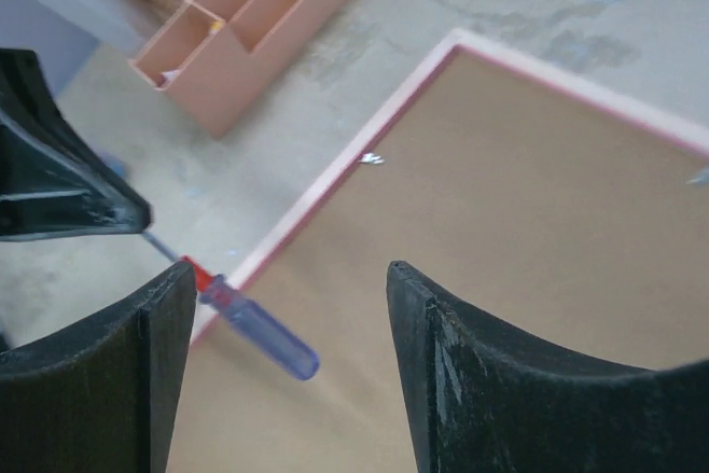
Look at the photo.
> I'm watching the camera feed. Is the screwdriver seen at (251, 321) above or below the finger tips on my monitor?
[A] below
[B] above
A
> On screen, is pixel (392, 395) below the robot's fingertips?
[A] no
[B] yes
B
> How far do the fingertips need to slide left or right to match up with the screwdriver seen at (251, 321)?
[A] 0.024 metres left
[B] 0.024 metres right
A
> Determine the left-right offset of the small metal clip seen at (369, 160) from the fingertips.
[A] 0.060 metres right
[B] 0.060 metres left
A
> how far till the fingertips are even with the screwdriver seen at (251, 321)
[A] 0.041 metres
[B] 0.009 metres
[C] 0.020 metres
A
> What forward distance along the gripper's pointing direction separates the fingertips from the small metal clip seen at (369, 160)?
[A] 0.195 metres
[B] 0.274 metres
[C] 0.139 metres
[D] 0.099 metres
A
